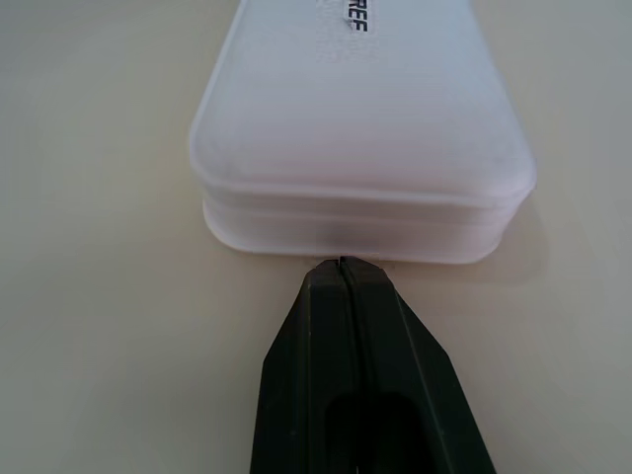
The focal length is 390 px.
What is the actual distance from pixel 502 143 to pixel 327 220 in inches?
1.76

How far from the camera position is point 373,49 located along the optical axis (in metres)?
0.106

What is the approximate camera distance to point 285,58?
0.102 m

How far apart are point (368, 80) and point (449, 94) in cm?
2.1

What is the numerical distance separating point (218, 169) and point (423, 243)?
51mm

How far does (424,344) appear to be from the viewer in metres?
0.063

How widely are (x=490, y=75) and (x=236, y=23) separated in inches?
2.92

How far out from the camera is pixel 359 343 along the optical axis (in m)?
0.062

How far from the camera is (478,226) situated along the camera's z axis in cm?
9.1

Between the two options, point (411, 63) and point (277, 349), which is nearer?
point (277, 349)

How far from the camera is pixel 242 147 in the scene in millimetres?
84

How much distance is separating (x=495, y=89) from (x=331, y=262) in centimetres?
6.6

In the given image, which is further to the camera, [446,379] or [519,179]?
[519,179]

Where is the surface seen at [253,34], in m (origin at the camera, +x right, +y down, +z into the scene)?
(-0.016, -0.057, 0.109)

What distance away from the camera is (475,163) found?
0.281ft

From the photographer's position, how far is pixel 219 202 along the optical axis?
88 mm

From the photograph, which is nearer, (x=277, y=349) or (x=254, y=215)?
(x=277, y=349)

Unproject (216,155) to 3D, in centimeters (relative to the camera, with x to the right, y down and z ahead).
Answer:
(-2.0, -1.7, 8.4)

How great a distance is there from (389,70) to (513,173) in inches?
1.61

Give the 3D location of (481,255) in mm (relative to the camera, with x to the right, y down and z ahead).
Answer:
(45, 5, 102)

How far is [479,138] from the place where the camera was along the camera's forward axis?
0.090 m
